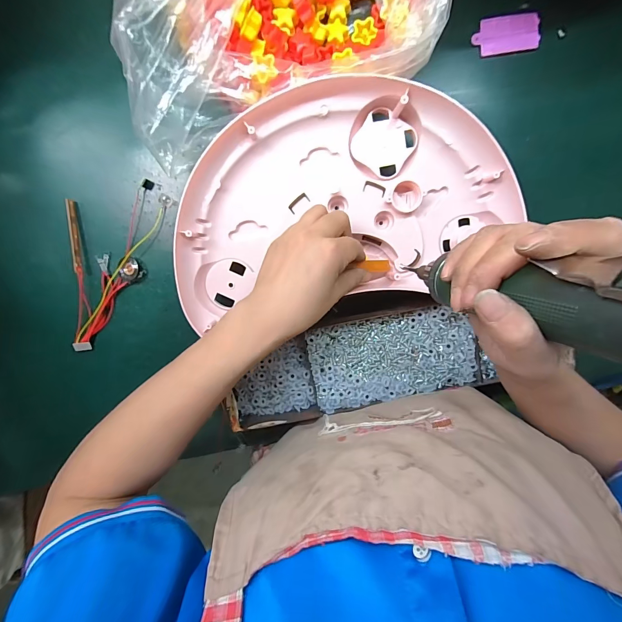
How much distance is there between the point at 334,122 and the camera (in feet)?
1.05

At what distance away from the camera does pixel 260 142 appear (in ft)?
1.04

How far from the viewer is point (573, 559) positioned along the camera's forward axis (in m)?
0.16

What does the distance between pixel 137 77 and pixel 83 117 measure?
14.4cm

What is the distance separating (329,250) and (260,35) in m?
0.23

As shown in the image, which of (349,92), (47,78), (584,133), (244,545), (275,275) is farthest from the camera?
(584,133)

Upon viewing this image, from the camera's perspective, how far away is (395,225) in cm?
33.9

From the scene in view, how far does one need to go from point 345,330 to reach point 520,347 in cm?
20.2

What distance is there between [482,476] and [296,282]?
7.16 inches

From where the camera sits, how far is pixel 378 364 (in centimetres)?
36.5

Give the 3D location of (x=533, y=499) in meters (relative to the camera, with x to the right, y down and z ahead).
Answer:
(0.131, 0.110, 0.191)

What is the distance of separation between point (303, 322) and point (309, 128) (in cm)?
19.4

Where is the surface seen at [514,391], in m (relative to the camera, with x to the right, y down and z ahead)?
(0.176, 0.069, 0.282)

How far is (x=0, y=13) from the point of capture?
1.052 ft

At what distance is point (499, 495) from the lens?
19.2 cm

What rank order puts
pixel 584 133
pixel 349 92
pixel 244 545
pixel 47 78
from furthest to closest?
1. pixel 584 133
2. pixel 47 78
3. pixel 349 92
4. pixel 244 545

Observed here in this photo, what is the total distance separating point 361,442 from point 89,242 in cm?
36.9

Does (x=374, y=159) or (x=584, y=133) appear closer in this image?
(x=374, y=159)

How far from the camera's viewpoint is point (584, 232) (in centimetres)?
14.8

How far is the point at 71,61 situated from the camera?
0.35 meters

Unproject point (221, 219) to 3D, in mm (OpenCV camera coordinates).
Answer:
(-92, -95, 337)

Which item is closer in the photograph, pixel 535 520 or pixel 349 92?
pixel 535 520

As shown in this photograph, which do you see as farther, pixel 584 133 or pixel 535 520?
pixel 584 133
